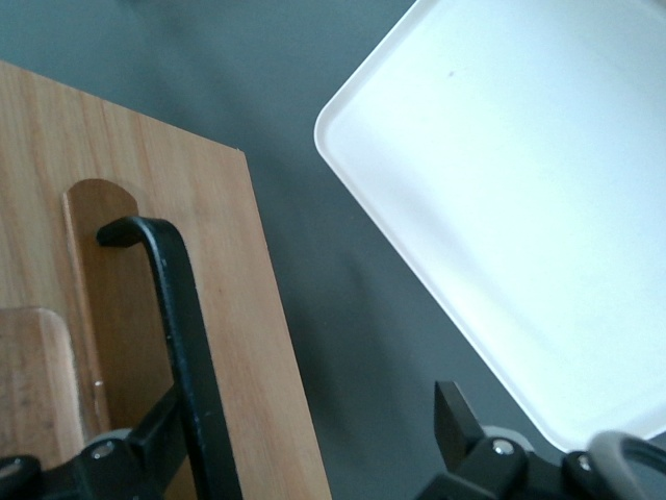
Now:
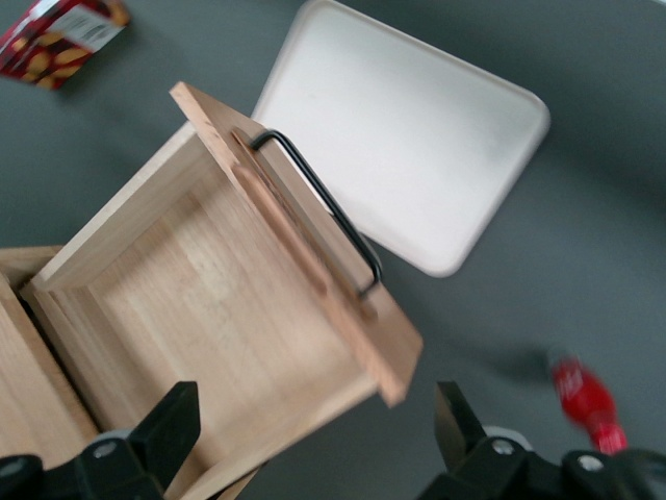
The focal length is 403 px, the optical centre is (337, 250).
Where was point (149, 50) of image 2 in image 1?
out of view
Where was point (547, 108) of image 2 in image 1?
out of view
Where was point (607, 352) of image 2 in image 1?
out of view
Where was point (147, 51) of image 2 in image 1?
out of view
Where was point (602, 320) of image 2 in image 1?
out of view
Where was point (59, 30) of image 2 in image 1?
out of view
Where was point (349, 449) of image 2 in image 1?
out of view
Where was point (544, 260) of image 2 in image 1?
out of view
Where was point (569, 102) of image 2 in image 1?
out of view
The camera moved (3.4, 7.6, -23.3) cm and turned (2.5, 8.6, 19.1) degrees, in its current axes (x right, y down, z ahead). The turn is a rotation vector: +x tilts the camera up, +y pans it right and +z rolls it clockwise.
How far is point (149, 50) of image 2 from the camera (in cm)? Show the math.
In image 1: out of view, so can't triangulate
Estimated depth ≈ 67.2 cm
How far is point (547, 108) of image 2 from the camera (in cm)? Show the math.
In image 1: out of view, so can't triangulate
Estimated depth ≈ 51.5 cm
